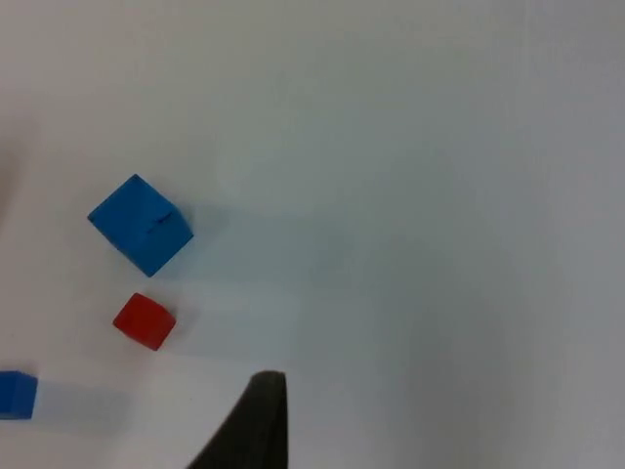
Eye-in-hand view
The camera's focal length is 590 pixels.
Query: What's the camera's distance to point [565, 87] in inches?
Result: 20.7
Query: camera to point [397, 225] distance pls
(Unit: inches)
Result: 18.9
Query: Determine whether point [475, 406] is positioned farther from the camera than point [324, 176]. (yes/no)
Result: no
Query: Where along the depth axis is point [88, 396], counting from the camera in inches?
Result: 17.4
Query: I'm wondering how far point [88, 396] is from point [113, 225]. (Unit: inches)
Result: 5.0
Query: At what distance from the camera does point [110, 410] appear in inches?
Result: 17.2
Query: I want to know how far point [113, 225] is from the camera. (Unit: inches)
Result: 17.3
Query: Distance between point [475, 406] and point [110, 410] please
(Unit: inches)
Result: 10.3
